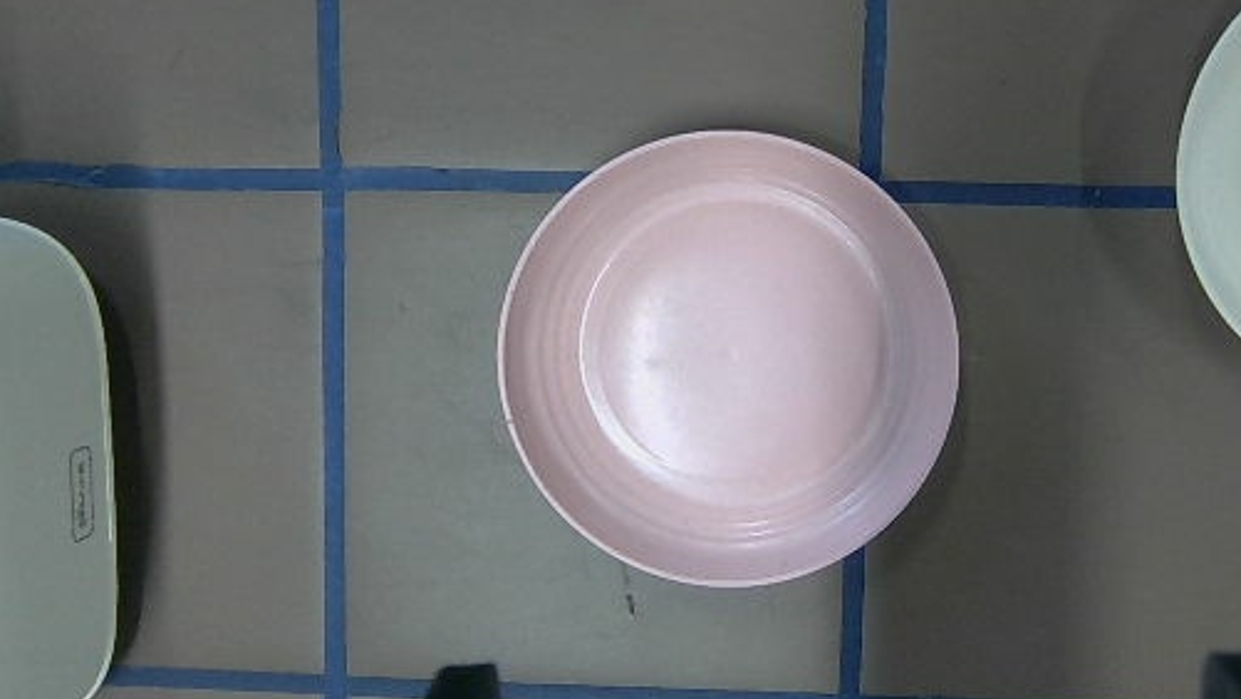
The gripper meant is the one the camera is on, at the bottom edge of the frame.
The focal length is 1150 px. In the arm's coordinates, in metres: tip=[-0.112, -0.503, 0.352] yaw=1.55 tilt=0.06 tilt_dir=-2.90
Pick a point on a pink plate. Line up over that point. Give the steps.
Pink plate: pixel (729, 328)
Going straight down, the gripper lands at: (802, 357)
Gap right in the picture ≈ -0.033 m
Gap up in the picture ≈ 0.013 m
Picture right, in the arm's axes = (cos(yaw), sin(yaw)) = (cos(1.55), sin(1.55)) = (0.021, 1.000)
Picture up, in the arm's axes = (-sin(yaw), cos(yaw)) = (-1.000, 0.021)
Move = gap right * picture right + gap up * picture up = -0.033 * (0.021, 1.000) + 0.013 * (-1.000, 0.021) = (-0.014, -0.033) m
Goal = tip + move = (-0.112, -0.503) + (-0.014, -0.033) = (-0.126, -0.536) m
Length of the move = sqrt((-0.014)^2 + (-0.033)^2) = 0.036 m
Already lined up (within 0.02 m)? 0.036 >= 0.02, so no
